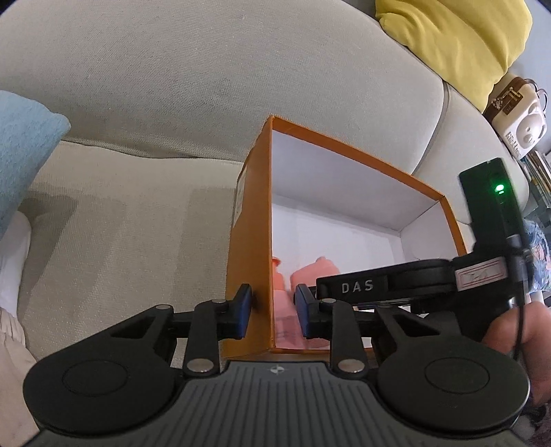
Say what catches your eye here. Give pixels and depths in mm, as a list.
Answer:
- beige sofa [121, 224]: 232 mm

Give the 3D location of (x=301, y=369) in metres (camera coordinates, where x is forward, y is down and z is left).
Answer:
(0.061, 0.035, -0.006)

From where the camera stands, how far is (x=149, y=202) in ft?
0.847

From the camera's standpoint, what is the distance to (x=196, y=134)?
0.314 m

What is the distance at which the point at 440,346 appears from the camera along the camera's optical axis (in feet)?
0.200

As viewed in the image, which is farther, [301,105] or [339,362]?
[301,105]

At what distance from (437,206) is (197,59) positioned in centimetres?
38.4

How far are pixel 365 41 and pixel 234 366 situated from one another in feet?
1.295

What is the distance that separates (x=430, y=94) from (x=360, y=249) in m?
0.317

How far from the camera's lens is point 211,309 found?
0.094m

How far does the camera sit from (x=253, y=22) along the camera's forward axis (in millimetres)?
223

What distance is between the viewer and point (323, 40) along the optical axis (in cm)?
25.8

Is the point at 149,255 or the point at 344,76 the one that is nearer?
the point at 149,255

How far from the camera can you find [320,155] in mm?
270

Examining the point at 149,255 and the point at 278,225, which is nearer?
the point at 149,255

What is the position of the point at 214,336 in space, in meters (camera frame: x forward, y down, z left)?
(0.076, 0.032, 0.020)

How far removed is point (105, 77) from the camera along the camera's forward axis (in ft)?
0.712

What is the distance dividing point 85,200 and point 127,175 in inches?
2.34
